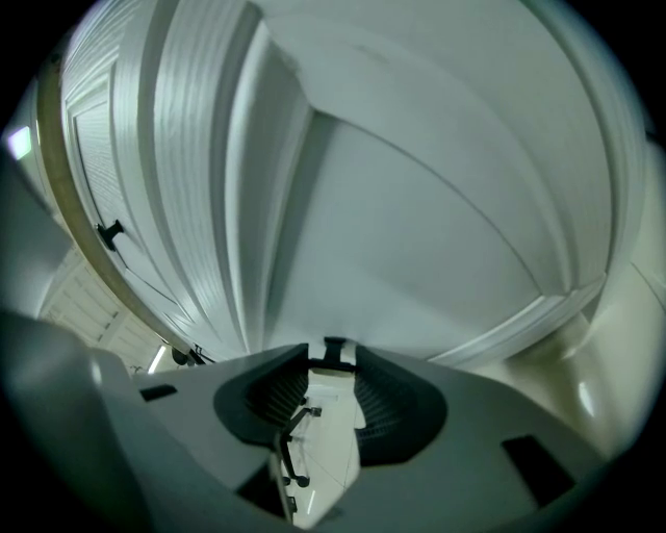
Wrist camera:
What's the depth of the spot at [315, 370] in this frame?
I'd say 97 mm.

